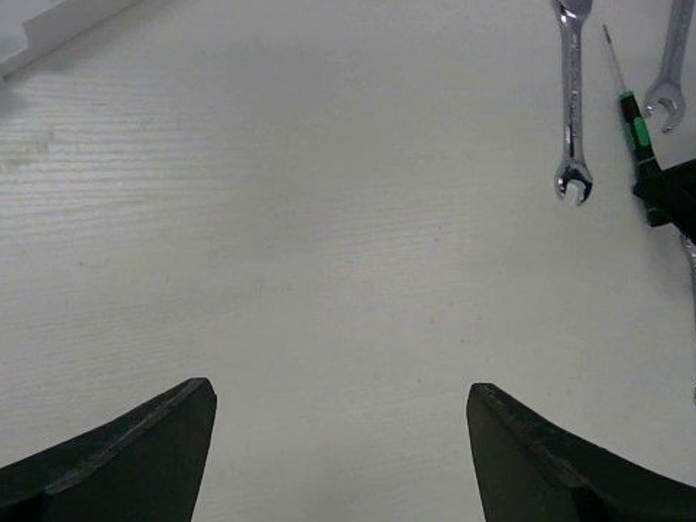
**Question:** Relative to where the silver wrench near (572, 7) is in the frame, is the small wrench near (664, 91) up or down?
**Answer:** Down.

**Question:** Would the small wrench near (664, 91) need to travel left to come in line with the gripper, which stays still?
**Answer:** Yes.

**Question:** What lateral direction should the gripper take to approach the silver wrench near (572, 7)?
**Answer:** Right.

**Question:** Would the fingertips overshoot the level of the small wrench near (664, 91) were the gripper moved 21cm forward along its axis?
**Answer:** No.

